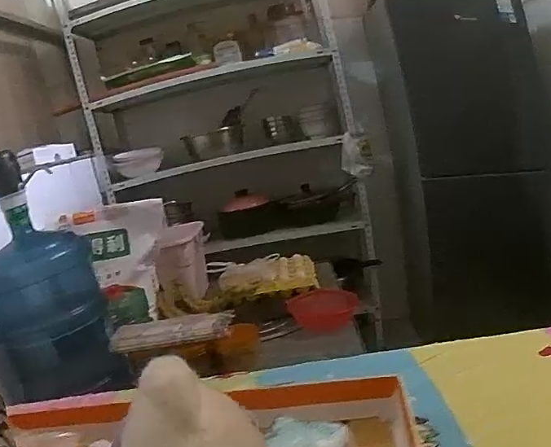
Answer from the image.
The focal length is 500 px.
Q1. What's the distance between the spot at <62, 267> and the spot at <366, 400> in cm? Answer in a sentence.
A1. The segment joining the spot at <62, 267> and the spot at <366, 400> has a length of 84.8 cm.

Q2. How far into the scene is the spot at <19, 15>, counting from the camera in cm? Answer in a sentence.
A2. The distance from the camera to the spot at <19, 15> comes out to 167.8 cm.

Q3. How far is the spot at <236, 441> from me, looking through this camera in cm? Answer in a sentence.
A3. The estimated depth of the spot at <236, 441> from the camera is 8.9 cm.

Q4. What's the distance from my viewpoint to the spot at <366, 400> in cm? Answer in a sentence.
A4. The distance between the lens and the spot at <366, 400> is 30.2 cm.

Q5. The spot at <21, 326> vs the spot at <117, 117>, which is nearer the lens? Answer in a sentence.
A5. Measured from the camera, the closer of the spot at <21, 326> and the spot at <117, 117> is the spot at <21, 326>.

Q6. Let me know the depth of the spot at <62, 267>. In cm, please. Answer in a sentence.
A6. The image puts the spot at <62, 267> at a depth of 98.3 cm.

